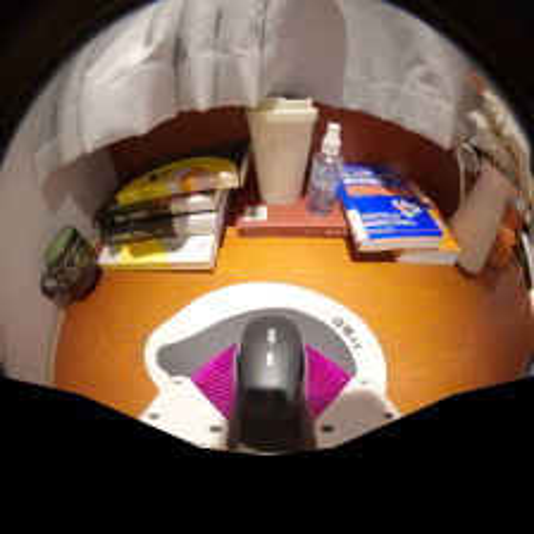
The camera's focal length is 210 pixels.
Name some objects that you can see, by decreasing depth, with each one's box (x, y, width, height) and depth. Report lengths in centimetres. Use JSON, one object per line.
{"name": "red book", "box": [236, 174, 112, 64], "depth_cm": 29.8}
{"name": "yellow black book", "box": [114, 138, 136, 67], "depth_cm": 26.2}
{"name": "blue book", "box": [339, 164, 104, 89], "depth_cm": 26.1}
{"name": "clear spray bottle", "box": [308, 122, 38, 95], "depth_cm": 23.3}
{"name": "white cup with lid", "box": [246, 95, 71, 110], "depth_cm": 20.3}
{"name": "white gray mouse pad", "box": [157, 308, 201, 69], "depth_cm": 19.6}

